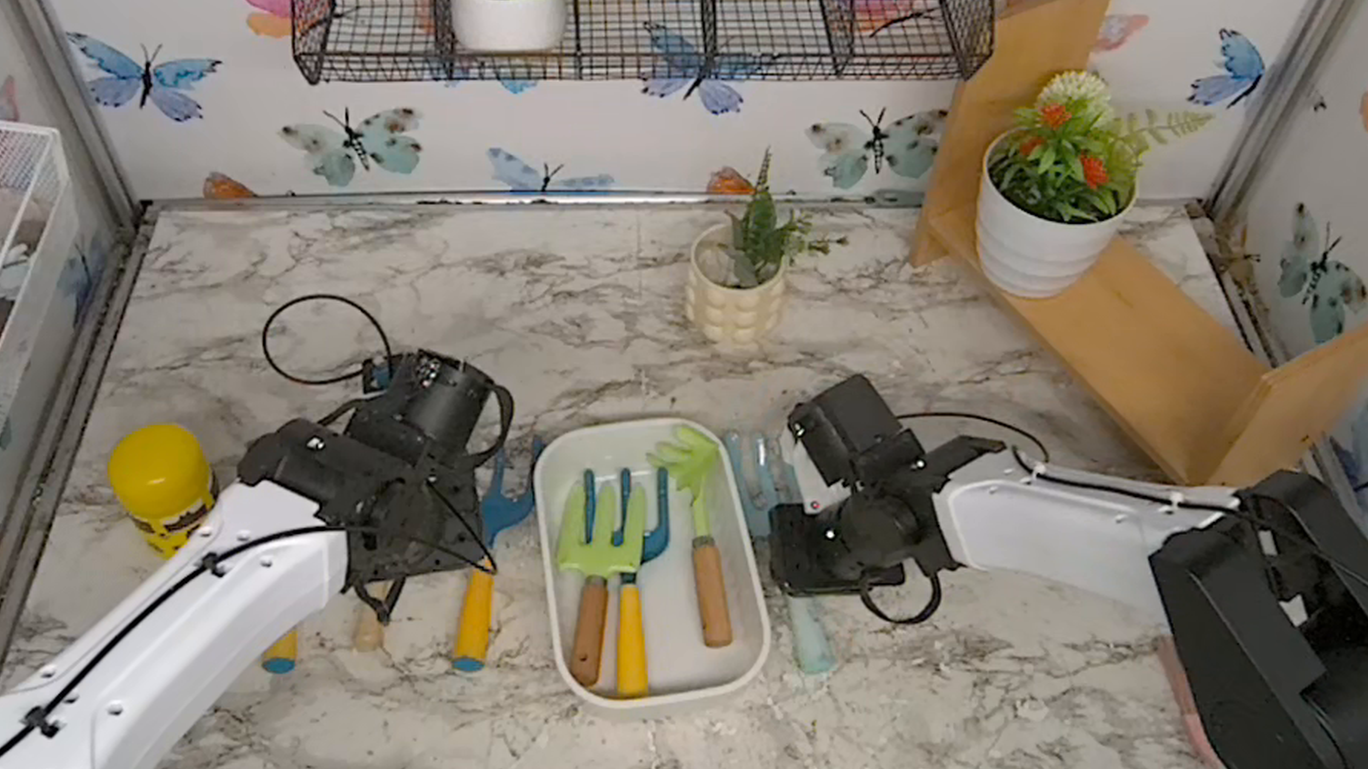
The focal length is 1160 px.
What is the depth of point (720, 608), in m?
0.924
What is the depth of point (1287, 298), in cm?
117.2
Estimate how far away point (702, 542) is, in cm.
95.6
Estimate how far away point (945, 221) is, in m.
1.123
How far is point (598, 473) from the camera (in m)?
1.007
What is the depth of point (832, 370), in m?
1.104
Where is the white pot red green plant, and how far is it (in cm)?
(1050, 201), 96.7 cm
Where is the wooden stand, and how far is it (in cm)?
(1150, 346), 103.3 cm
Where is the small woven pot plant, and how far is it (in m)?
(736, 270), 1.044 m
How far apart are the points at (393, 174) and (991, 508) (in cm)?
79.8
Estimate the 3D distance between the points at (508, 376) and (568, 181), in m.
0.270
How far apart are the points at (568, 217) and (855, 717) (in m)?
0.591
